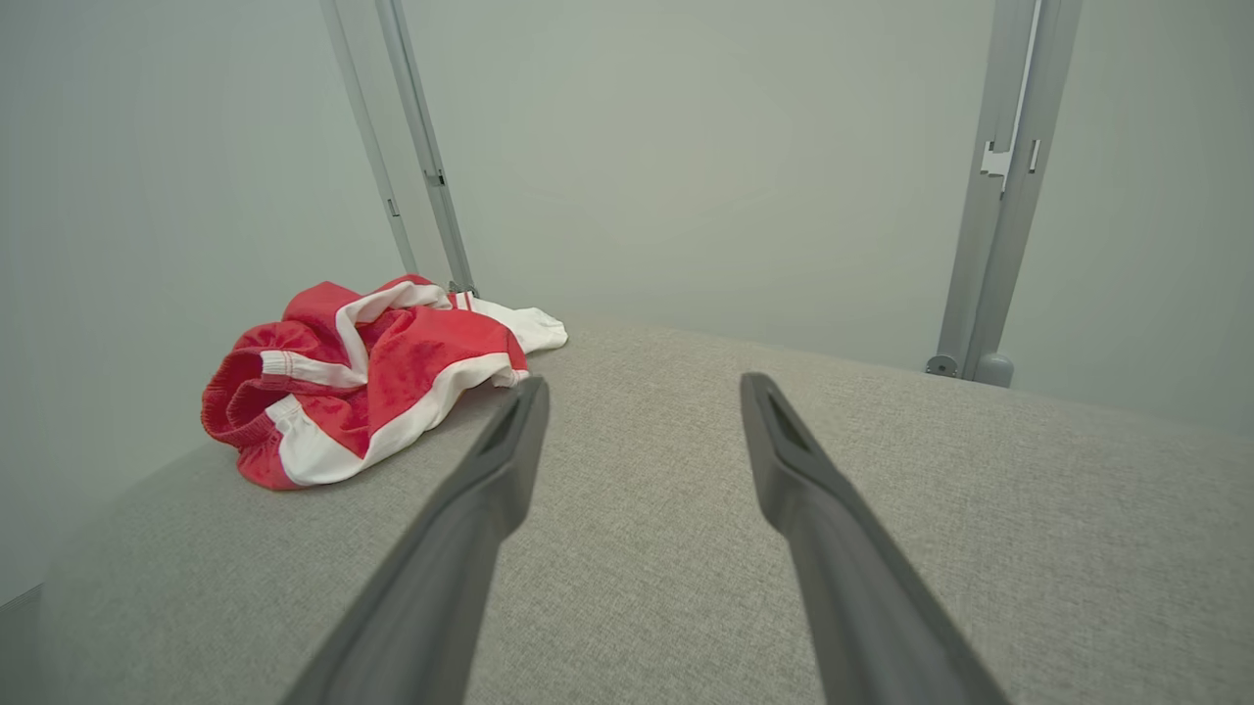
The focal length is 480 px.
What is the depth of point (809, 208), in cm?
66.7
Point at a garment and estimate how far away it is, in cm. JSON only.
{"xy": [341, 378], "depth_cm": 37.6}
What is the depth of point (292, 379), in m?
0.353
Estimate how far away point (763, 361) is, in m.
0.420
